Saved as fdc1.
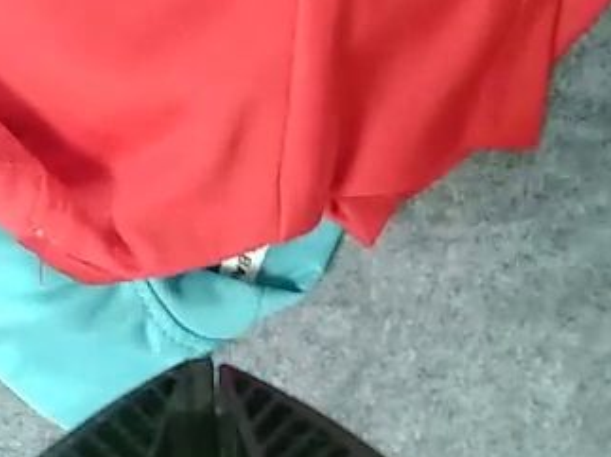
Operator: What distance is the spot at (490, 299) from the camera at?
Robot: 23.3 cm
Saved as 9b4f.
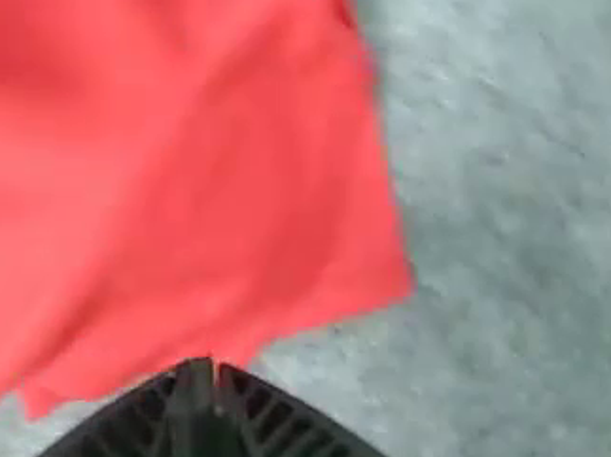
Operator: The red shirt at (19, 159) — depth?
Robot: 15.8 cm
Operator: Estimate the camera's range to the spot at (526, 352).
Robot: 26.0 cm
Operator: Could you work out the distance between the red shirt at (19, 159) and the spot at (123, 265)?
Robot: 3.0 cm
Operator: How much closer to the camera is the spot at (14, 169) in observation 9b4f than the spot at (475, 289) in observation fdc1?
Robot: 7.5 cm
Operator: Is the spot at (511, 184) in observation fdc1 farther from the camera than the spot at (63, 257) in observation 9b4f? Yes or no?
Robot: yes
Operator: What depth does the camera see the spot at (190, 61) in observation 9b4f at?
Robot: 17.5 cm
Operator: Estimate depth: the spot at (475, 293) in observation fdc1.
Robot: 23.3 cm
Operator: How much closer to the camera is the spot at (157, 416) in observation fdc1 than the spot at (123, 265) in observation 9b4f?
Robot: 5.9 cm
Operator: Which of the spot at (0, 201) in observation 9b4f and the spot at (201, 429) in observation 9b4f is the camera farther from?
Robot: the spot at (0, 201) in observation 9b4f
